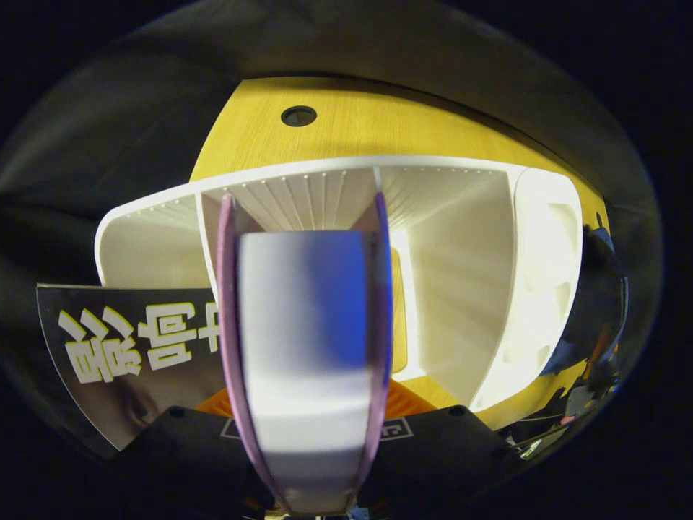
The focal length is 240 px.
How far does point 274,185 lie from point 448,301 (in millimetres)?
186

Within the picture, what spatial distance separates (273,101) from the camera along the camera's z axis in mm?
291

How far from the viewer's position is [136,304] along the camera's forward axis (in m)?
0.08

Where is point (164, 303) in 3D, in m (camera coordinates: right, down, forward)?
(-0.106, 0.029, 0.103)

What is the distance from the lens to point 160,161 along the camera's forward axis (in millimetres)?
315

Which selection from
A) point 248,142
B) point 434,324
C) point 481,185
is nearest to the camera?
point 481,185

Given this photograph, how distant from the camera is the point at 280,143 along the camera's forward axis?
288mm

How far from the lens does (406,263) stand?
28.5cm

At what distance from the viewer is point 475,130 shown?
31.8 centimetres

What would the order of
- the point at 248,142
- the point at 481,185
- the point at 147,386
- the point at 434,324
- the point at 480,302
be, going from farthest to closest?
the point at 248,142 → the point at 434,324 → the point at 480,302 → the point at 481,185 → the point at 147,386

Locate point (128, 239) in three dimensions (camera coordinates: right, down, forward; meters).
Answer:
(-0.135, -0.016, 0.096)

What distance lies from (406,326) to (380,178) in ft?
0.78

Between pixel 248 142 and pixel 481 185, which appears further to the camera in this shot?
pixel 248 142

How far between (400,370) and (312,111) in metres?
0.46

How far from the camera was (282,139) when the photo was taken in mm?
288

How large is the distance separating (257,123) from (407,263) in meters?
0.33

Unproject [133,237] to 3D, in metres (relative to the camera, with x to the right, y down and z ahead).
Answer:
(-0.134, -0.017, 0.100)

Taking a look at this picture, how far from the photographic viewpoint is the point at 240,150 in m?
0.28

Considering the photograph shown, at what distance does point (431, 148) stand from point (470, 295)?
0.893 ft

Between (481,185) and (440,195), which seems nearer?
(481,185)

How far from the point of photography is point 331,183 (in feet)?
0.36

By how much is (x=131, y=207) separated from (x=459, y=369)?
28.5 centimetres

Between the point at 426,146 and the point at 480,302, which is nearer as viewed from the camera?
the point at 480,302
